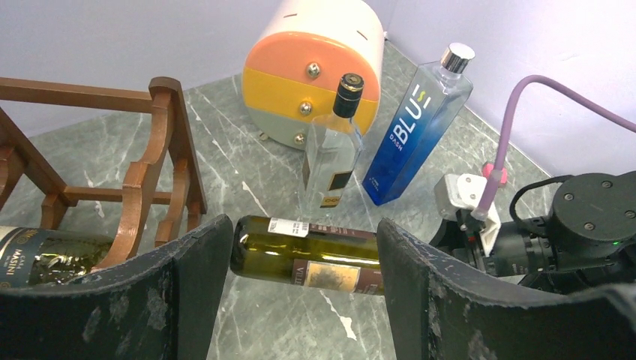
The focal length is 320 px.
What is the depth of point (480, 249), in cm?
31.6
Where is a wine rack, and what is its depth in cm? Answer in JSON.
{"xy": [160, 103], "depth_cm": 32.5}
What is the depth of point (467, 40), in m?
0.815
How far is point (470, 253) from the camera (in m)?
0.321
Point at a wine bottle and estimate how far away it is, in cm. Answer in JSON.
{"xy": [45, 255], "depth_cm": 29.6}
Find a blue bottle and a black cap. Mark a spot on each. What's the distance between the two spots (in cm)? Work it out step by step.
Blue bottle: pixel (440, 88), depth ≈ 39.8 cm
Black cap: pixel (352, 82), depth ≈ 36.7 cm
Gap across the image ≈ 11.3 cm
Depth gap = 39.8 − 36.7 = 3.1 cm
Distance = √(gap across the image² + depth gap²) = √(11.3² + 3.1²) = 11.7 cm
